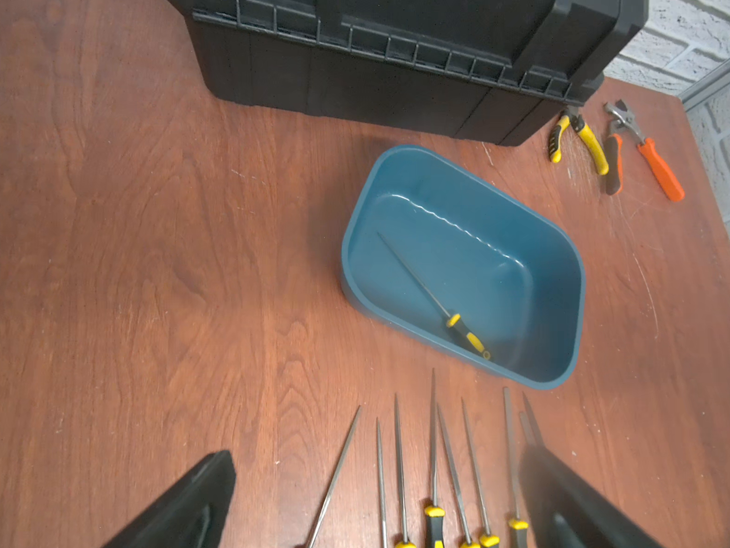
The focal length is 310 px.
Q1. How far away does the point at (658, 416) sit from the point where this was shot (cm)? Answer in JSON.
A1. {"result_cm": 37.6}

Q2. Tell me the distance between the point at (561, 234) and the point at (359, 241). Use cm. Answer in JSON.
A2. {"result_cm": 21.1}

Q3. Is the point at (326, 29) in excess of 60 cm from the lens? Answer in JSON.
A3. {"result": false}

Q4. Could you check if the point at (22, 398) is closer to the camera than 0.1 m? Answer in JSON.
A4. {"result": false}

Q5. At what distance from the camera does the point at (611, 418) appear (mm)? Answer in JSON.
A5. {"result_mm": 356}

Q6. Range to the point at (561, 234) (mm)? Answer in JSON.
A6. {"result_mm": 315}

